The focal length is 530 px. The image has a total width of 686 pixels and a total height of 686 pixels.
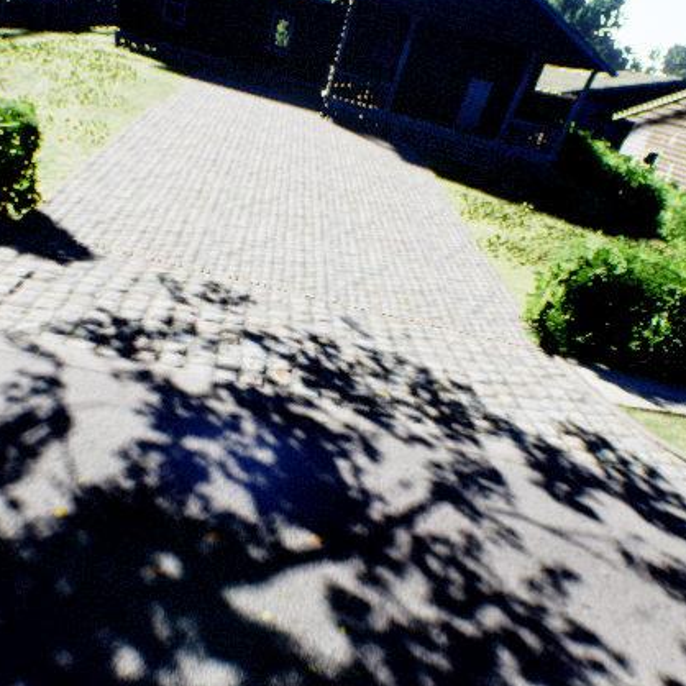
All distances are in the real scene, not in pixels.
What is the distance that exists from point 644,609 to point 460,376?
3.75 metres

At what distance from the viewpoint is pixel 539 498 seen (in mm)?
6436

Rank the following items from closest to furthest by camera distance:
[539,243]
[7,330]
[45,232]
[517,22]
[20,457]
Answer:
[20,457], [7,330], [45,232], [539,243], [517,22]

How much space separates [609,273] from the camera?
9.69 metres

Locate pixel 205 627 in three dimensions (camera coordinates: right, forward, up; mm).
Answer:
(-1022, 3776, -2106)

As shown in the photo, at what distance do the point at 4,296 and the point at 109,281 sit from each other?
59.4 inches

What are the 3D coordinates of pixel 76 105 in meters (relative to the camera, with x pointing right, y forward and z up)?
(-7.79, 14.46, 6.92)

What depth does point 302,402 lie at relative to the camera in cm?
654

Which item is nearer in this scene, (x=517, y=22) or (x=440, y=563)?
(x=440, y=563)

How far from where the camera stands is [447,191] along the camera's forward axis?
60.8 ft

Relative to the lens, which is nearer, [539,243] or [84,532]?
[84,532]

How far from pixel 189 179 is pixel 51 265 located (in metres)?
5.65

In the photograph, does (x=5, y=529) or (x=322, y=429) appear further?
(x=322, y=429)

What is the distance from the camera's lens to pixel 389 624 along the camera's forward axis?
4.34 meters

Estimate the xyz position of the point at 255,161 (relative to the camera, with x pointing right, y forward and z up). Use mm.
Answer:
(-2578, 14935, 5221)

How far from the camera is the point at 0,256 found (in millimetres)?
7238

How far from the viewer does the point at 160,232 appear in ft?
31.9

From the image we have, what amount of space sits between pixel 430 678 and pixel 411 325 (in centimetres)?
631

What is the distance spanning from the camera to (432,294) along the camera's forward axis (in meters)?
11.1

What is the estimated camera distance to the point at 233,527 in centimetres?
462

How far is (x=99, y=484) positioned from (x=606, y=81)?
39.1 meters

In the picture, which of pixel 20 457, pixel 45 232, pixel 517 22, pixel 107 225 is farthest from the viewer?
pixel 517 22

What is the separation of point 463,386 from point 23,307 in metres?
6.29
